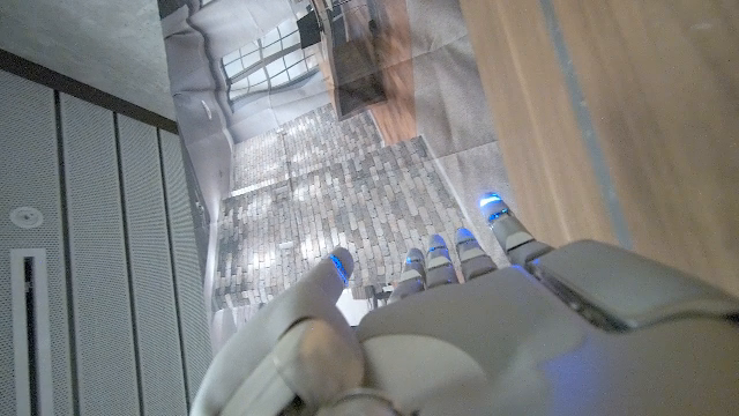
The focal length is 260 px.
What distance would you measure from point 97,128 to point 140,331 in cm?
90.5

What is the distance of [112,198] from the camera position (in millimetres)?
1228

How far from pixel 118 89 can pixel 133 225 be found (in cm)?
63.6

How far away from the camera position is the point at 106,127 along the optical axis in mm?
1252

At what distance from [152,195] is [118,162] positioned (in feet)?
0.649

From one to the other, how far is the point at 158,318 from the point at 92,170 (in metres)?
0.698

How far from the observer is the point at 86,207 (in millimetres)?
1132

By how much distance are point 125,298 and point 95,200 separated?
1.426 ft

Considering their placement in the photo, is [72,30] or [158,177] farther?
[158,177]

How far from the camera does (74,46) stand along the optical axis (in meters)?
1.106

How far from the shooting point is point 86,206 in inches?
44.57

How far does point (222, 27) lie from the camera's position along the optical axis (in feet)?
1.916

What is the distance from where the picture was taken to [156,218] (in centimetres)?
134.0

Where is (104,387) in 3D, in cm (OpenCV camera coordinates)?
(-113.0, 65.0, 108.6)

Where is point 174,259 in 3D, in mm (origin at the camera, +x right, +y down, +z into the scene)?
(-1030, 187, 1346)

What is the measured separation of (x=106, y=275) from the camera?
3.780ft

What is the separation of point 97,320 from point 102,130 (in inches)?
32.13

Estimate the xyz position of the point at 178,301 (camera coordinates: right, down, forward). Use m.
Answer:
(-0.990, 0.379, 1.317)

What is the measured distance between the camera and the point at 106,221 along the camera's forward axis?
46.94 inches
